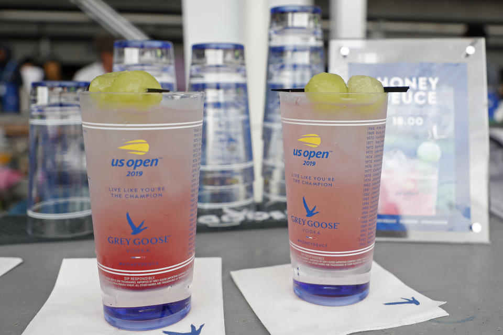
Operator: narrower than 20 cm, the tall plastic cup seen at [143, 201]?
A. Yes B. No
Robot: A
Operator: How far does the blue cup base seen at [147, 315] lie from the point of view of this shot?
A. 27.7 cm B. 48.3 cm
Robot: B
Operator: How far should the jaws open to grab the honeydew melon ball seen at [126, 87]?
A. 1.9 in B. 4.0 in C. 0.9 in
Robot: C
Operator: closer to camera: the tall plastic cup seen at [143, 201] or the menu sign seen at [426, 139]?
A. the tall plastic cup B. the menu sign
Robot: A
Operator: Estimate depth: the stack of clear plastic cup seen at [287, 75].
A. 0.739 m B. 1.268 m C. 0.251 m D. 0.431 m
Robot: A
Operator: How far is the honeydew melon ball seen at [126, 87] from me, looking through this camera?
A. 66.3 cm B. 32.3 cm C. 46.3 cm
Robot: C
